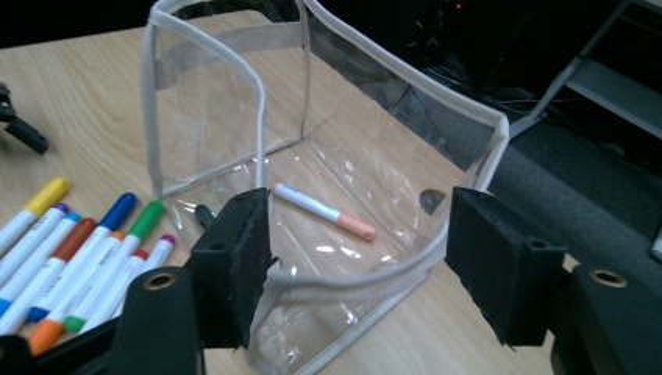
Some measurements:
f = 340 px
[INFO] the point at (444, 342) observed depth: 33 centimeters
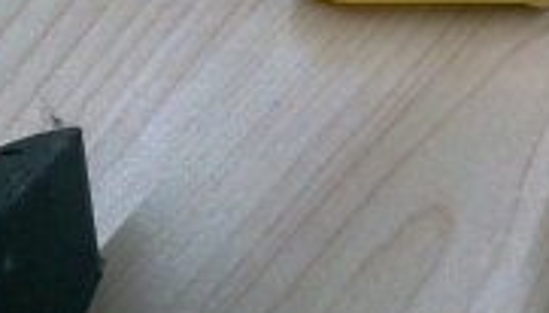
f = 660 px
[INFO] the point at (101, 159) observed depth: 11 centimeters
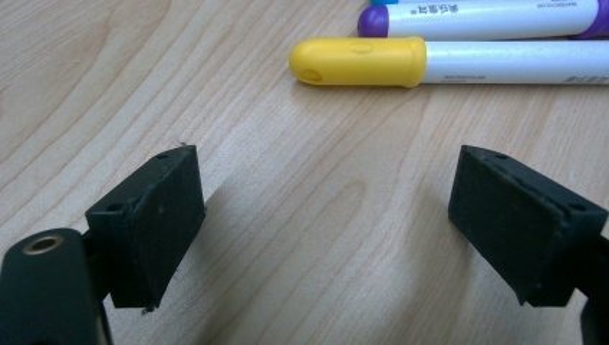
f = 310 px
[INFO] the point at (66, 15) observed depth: 14 centimeters
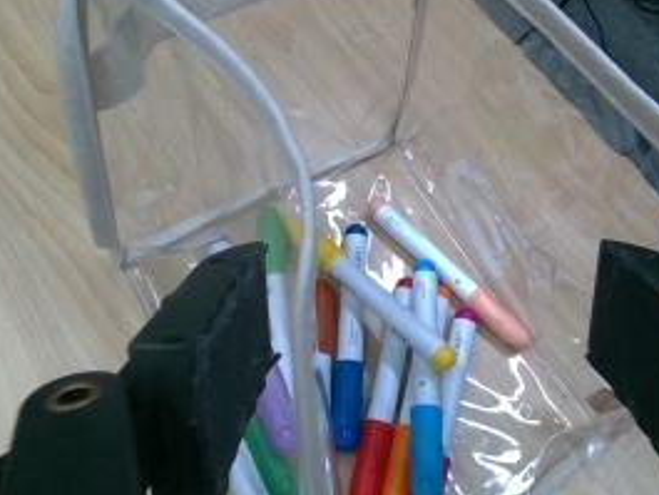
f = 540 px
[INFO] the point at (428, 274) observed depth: 33 centimeters
